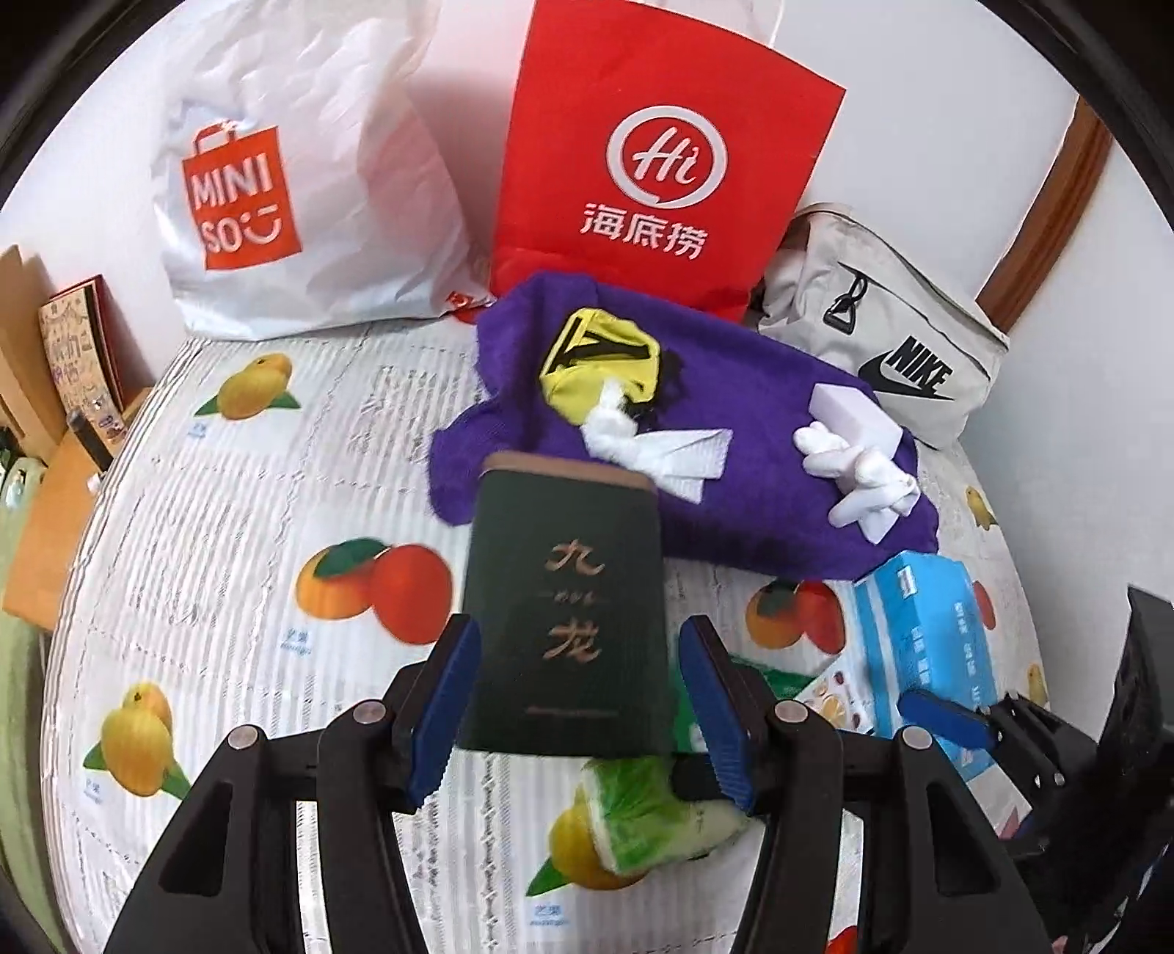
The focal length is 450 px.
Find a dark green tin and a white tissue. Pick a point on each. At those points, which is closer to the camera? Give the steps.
Dark green tin: at (569, 617), depth ≈ 15.6 cm
White tissue: at (661, 448), depth ≈ 26.4 cm
Comparison: 15.6 < 26.4
Closer: dark green tin
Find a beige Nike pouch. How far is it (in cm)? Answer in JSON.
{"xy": [881, 346], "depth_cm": 34.4}
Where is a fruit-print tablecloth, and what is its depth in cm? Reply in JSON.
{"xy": [221, 514], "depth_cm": 19.9}
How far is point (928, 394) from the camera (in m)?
0.365
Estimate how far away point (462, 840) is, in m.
0.152
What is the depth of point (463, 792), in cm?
16.5
